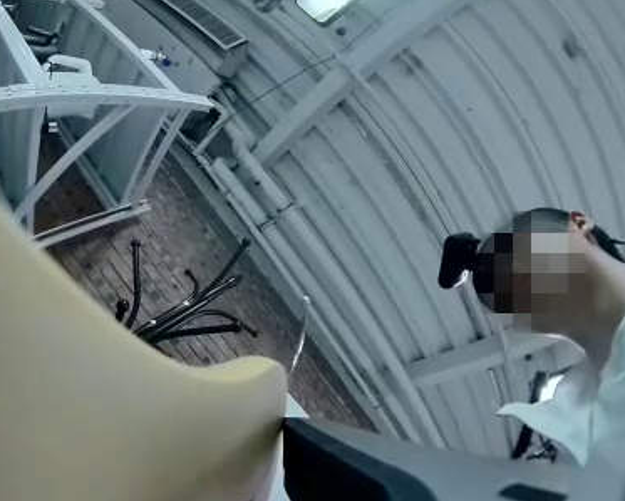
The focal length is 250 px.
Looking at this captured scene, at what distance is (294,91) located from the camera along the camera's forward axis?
1.59m

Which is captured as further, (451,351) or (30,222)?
(451,351)

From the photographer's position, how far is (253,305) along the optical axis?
1.42m

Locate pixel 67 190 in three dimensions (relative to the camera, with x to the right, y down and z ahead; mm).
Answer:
(-1105, -340, 840)

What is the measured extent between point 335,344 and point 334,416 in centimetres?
49.6

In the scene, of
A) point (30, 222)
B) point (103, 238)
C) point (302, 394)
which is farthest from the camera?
point (302, 394)

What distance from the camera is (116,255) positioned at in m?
0.90

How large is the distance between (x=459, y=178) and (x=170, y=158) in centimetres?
181.7

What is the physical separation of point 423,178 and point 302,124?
77.3 centimetres

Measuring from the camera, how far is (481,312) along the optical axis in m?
1.61

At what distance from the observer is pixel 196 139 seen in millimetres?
1575

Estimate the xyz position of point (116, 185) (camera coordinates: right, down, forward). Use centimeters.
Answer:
(-85.3, -33.1, 91.8)

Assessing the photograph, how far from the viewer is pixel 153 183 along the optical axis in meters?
1.29

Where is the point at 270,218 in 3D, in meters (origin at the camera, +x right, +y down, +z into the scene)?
(-0.245, -0.194, 1.508)

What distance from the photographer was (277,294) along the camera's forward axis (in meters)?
1.65

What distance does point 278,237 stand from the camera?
1481mm

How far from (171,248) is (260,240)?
0.53 meters

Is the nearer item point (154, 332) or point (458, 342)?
point (154, 332)

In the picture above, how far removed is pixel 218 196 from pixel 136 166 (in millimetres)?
847

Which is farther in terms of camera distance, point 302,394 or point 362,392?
point 362,392

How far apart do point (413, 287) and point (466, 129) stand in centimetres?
102.7

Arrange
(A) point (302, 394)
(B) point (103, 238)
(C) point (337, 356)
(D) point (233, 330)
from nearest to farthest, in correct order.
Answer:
(D) point (233, 330) → (B) point (103, 238) → (A) point (302, 394) → (C) point (337, 356)

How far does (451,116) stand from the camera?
1.38 m
